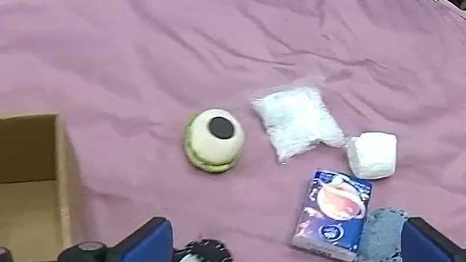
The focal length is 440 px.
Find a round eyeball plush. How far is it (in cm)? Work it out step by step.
Position in the image: (215, 133)
Endpoints: (186, 130), (241, 150)
Apparent size = √((241 − 186)² + (150 − 130)²) = 59 px
Actual size ≈ 5.1 cm
Distance from the camera = focal length × actual size ÷ apparent size = 440 × 5.1 ÷ 59 = 38.0 cm
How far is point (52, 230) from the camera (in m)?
0.305
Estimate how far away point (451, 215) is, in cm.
42.1
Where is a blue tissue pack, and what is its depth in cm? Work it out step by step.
Position in the image: (337, 198)
Endpoints: (303, 206), (364, 223)
Apparent size = √((364 − 303)² + (223 − 206)²) = 63 px
Actual size ≈ 5.3 cm
Distance from the camera = focal length × actual size ÷ apparent size = 440 × 5.3 ÷ 63 = 37.0 cm
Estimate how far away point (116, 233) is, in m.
0.328
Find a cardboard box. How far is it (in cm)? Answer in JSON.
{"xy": [7, 174], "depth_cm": 30.1}
